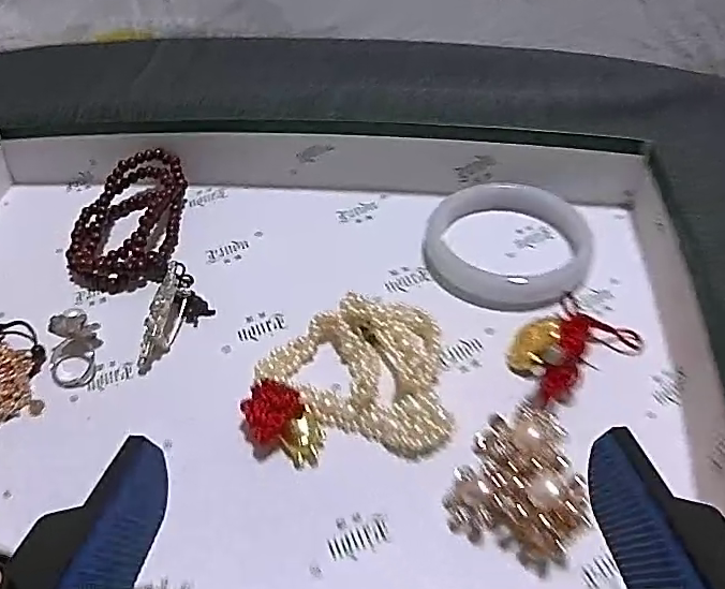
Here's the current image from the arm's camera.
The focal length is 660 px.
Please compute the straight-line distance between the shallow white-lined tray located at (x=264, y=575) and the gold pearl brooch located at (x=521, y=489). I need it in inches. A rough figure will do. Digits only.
3
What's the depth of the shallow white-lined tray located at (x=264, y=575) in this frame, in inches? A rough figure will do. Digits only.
7
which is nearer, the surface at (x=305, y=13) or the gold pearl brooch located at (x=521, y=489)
gold pearl brooch located at (x=521, y=489)
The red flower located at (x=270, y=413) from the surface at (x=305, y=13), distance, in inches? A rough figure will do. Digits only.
15
